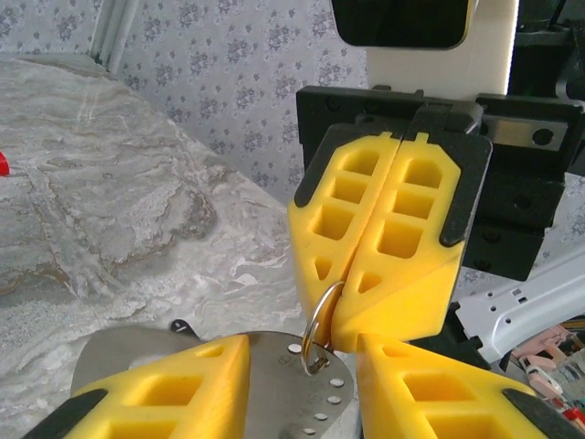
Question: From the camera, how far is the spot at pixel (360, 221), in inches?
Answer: 3.9 inches.

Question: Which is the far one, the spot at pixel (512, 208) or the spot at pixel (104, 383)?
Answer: The spot at pixel (512, 208).

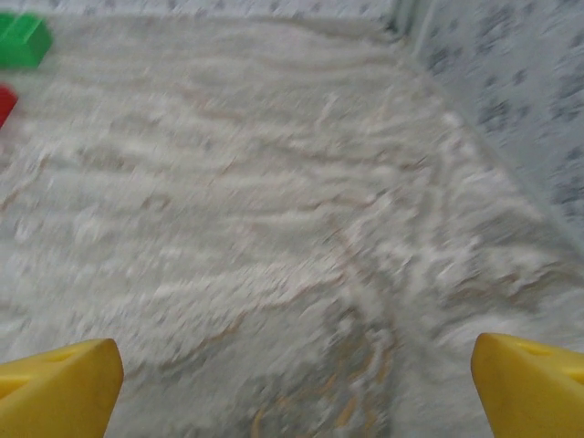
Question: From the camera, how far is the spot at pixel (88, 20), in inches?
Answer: 13.3 inches.

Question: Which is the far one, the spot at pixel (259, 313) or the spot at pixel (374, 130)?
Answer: The spot at pixel (374, 130).

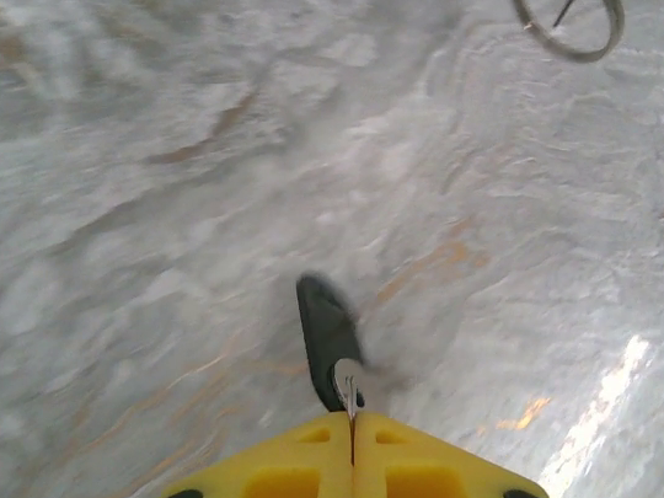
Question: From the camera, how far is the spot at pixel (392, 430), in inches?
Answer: 3.2 inches.

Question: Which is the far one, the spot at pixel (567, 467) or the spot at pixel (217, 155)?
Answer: The spot at pixel (217, 155).

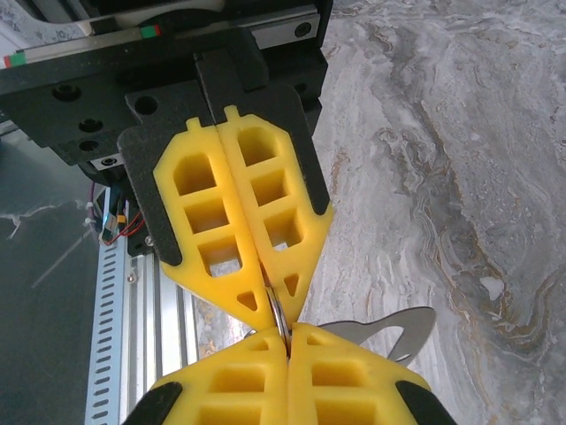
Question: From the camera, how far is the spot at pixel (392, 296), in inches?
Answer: 13.1 inches.

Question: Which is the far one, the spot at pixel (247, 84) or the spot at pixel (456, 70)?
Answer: The spot at pixel (456, 70).

